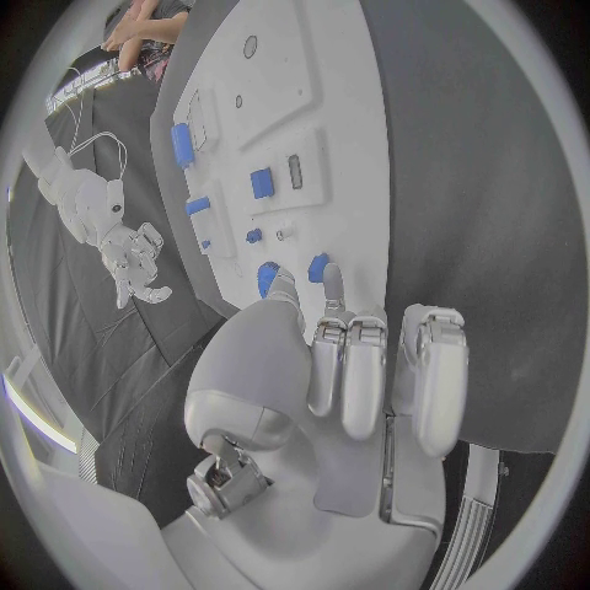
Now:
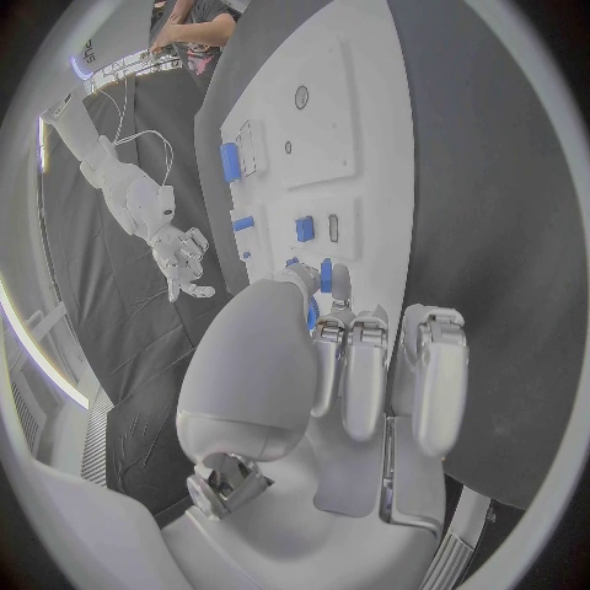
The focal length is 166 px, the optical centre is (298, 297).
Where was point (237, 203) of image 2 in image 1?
[193, 188]
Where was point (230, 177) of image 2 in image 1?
[183, 160]
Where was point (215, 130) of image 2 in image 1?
[169, 121]
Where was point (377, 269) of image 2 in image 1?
[353, 207]
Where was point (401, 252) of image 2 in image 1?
[379, 177]
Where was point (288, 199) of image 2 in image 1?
[243, 162]
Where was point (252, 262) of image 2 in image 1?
[214, 252]
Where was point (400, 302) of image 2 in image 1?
[386, 242]
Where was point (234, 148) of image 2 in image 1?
[185, 128]
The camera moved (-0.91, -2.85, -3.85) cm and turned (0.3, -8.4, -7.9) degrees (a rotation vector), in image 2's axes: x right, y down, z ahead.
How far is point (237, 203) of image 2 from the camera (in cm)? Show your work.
Same point in image 1: (193, 188)
Lens distortion: too large to triangulate
Depth ≈ 35.4 cm
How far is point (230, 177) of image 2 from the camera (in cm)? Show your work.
Same point in image 1: (183, 160)
Lens distortion: too large to triangulate
Depth ≈ 28.0 cm
